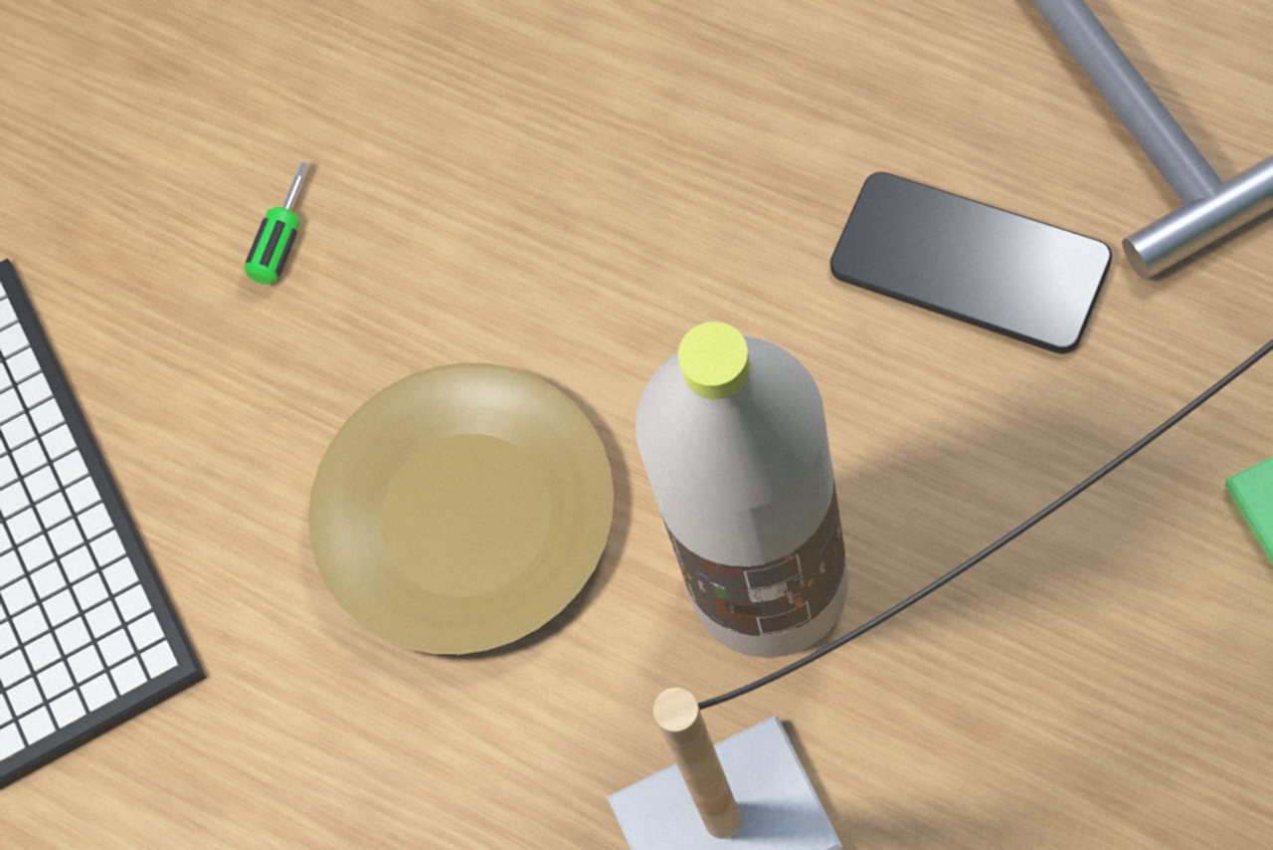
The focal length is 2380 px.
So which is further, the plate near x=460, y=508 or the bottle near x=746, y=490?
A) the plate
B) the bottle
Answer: A
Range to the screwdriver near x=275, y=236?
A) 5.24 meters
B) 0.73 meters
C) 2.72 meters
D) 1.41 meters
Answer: D
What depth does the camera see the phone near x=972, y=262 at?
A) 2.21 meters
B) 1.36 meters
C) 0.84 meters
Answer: B
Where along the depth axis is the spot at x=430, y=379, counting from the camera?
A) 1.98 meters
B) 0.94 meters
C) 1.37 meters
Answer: C
